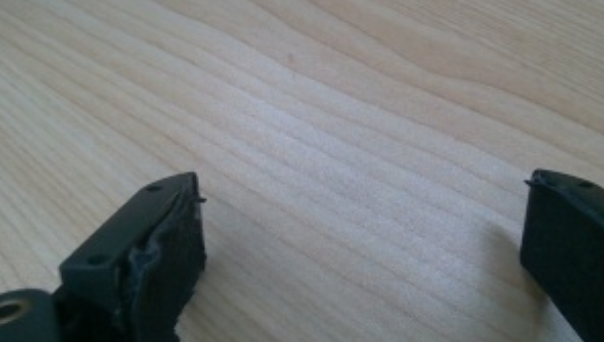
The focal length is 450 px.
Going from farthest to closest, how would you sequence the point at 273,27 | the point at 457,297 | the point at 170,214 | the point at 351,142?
1. the point at 273,27
2. the point at 351,142
3. the point at 457,297
4. the point at 170,214

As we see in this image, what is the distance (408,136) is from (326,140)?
2.2 centimetres

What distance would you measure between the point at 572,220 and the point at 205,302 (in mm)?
76

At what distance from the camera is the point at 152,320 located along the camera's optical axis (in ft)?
0.22

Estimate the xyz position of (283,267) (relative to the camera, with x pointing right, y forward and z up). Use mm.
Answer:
(-4, 104, -22)

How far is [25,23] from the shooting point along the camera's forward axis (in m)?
0.15

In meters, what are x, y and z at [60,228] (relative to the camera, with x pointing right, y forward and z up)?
(-0.059, 0.111, -0.014)

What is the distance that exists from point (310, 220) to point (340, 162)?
0.058 feet

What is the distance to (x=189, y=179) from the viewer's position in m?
0.09

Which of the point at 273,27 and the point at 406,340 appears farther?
the point at 273,27

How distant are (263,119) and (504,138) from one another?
0.07 metres

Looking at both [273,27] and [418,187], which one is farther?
[273,27]

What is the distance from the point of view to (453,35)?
13.5 centimetres

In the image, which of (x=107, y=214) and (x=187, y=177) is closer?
(x=187, y=177)

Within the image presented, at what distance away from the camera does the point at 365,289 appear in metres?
0.10

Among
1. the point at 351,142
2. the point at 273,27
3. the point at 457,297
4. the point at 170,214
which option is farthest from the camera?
the point at 273,27

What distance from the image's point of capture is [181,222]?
7.9cm

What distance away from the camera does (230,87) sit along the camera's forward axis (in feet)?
0.42

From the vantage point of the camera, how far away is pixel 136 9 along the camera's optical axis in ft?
0.48

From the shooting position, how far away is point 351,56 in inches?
5.23

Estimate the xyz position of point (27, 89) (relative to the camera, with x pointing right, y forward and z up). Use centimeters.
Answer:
(-7.9, 13.3, 2.4)

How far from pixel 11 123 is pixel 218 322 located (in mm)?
82

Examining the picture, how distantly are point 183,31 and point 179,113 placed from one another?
0.03m
